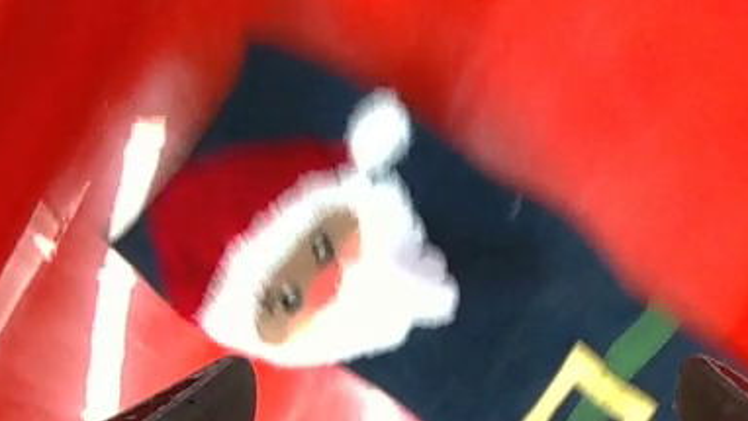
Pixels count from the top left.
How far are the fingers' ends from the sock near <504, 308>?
7.6 cm.
